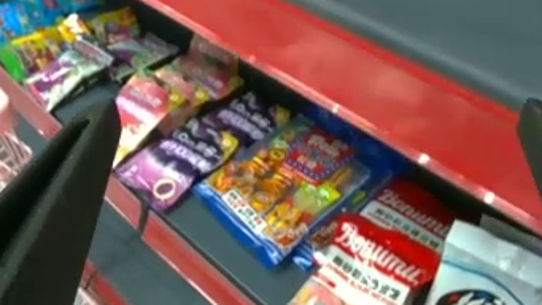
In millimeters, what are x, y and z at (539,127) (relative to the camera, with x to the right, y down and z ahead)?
(62, -6, 120)

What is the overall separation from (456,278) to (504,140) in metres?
0.39

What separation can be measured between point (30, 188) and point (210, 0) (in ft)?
0.71

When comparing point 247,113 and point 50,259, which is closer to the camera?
point 50,259

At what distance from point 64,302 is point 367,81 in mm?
175

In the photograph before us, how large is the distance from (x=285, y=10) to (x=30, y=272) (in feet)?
0.67

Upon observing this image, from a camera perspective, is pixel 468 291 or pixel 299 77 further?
pixel 468 291

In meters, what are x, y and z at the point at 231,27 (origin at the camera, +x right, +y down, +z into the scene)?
(-0.021, -0.069, 0.287)

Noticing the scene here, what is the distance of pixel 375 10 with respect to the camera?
254mm

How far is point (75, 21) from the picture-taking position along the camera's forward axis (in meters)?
0.97

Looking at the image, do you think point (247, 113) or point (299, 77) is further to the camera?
point (247, 113)

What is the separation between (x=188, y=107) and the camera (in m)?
0.81

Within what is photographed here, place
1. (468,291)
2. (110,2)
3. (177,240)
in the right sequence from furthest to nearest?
(110,2) > (177,240) > (468,291)

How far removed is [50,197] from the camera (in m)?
0.09

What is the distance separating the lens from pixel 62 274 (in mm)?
97

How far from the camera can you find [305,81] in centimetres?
26.3

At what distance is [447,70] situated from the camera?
221 mm

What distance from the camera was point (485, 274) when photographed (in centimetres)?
55.9

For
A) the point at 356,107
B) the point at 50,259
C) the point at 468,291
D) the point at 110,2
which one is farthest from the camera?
the point at 110,2

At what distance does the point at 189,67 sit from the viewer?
0.88 metres

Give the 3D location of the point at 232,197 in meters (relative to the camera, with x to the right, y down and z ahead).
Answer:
(-0.047, 0.056, 0.661)

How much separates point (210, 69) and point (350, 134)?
286mm

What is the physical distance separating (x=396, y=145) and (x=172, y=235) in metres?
0.48
